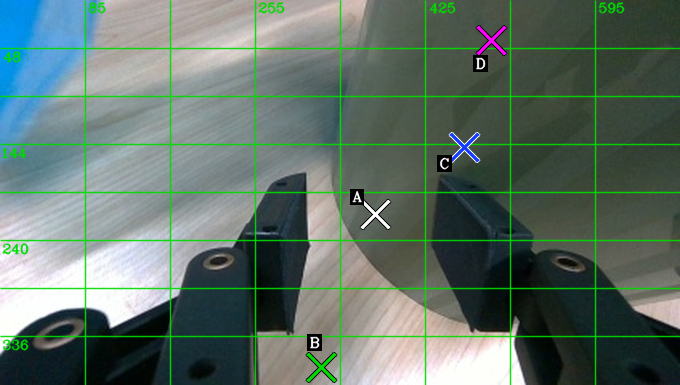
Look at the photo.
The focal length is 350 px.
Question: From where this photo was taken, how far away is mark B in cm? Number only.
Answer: 14.4

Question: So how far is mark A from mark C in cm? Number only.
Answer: 6.8

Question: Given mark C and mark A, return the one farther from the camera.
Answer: mark A

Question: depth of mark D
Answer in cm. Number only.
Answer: 7.1

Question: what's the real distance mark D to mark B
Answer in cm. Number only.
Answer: 13.3

